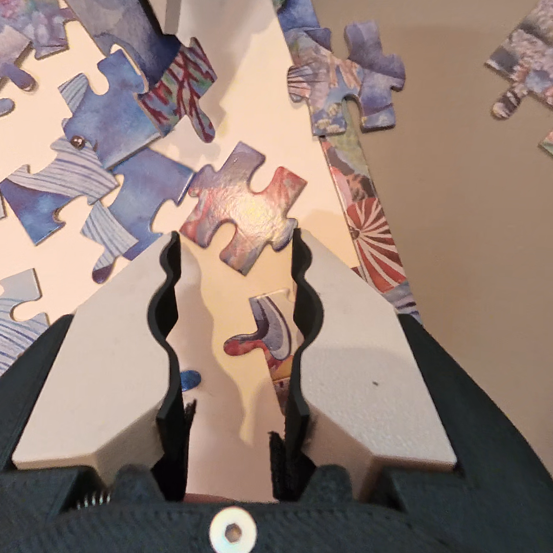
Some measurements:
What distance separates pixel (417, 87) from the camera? 6.3 inches
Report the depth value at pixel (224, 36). 6.4 inches
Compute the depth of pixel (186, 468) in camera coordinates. 5.8 inches
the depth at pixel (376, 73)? 6.3 inches
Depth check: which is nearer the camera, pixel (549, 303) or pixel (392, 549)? pixel (392, 549)
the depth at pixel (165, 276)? 4.1 inches
